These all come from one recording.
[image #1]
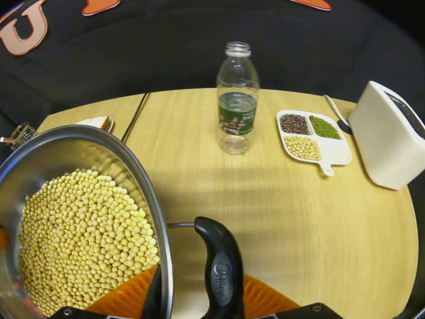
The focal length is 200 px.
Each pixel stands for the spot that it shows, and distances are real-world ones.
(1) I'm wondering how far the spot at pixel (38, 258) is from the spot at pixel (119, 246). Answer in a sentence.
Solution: The spot at pixel (119, 246) and the spot at pixel (38, 258) sit about 0.131 meters from each other.
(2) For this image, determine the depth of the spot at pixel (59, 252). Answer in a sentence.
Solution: Seen from the camera, the spot at pixel (59, 252) lies at a depth of 0.141 meters.
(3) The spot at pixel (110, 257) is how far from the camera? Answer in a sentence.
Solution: The z-distance from the camera to the spot at pixel (110, 257) is 0.143 meters.
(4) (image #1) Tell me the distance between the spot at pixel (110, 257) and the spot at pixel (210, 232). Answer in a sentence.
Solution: The distance separating the spot at pixel (110, 257) and the spot at pixel (210, 232) is roughly 0.115 meters.
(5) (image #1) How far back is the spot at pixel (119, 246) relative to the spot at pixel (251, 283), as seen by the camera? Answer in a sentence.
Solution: Subtracting the depth of the spot at pixel (251, 283) from that of the spot at pixel (119, 246) gives 0.049 meters.
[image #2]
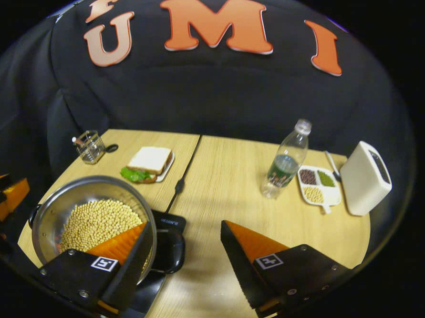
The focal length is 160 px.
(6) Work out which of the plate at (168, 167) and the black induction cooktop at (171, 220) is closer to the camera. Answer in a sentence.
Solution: Of the plate at (168, 167) and the black induction cooktop at (171, 220), the shallower in depth is the black induction cooktop.
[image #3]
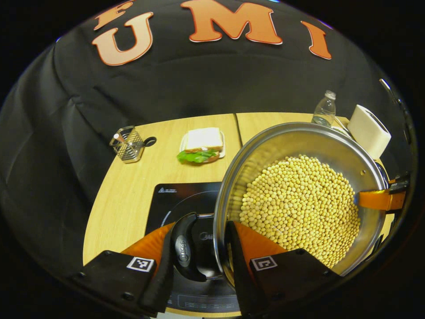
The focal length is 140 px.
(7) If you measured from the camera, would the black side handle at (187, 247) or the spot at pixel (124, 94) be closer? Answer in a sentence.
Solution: When the black side handle at (187, 247) and the spot at pixel (124, 94) are compared by distance to the camera, the closer is the black side handle at (187, 247).
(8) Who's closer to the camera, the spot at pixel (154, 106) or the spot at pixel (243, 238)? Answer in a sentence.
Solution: Comparing the spot at pixel (154, 106) with the spot at pixel (243, 238), the nearer to the camera is the spot at pixel (243, 238).
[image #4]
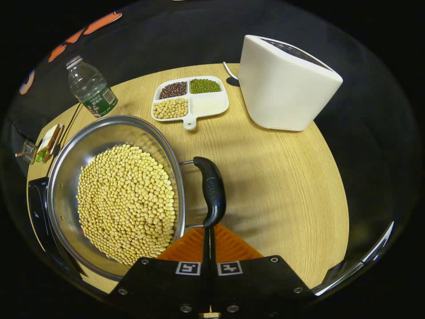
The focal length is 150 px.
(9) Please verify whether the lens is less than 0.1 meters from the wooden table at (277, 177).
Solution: No
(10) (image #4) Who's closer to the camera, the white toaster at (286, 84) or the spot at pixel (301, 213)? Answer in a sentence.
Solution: Between the white toaster at (286, 84) and the spot at pixel (301, 213), the one more in the foreground is the white toaster at (286, 84).
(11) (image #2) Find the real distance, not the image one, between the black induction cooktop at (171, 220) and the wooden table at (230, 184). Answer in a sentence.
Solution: The direct distance between the black induction cooktop at (171, 220) and the wooden table at (230, 184) works out to 0.171 meters.
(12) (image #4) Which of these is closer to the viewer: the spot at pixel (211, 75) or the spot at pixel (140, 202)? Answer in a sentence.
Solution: Between the spot at pixel (211, 75) and the spot at pixel (140, 202), the one closer to the camera is the spot at pixel (140, 202).
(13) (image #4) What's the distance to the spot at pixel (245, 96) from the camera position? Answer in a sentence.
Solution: Relative to the camera, the spot at pixel (245, 96) sits at a depth of 0.254 meters.
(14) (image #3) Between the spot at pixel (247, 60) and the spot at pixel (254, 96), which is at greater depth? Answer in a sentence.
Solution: Between the spot at pixel (247, 60) and the spot at pixel (254, 96), the greater distance from the camera belongs to the spot at pixel (254, 96).
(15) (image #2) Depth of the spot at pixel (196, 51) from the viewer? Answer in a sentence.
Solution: The depth of the spot at pixel (196, 51) is 0.330 meters.
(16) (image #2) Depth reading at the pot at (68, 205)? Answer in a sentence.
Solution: From the lens, the pot at (68, 205) is about 0.214 meters away.
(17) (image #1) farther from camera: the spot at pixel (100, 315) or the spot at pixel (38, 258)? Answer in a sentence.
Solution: Of the spot at pixel (100, 315) and the spot at pixel (38, 258), the one farther from the camera is the spot at pixel (38, 258).
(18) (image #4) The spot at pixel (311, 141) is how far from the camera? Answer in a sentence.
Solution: The spot at pixel (311, 141) appears at a camera distance of 0.237 meters.
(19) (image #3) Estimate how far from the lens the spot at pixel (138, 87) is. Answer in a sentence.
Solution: The distance from the camera to the spot at pixel (138, 87) is 0.396 meters.
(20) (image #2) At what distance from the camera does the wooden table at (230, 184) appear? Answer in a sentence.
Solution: Along the camera's viewing axis, the wooden table at (230, 184) is 0.365 meters out.
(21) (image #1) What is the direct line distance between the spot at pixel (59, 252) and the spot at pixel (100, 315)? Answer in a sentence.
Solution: Taking depth into account, the spot at pixel (59, 252) and the spot at pixel (100, 315) are 0.157 meters apart.
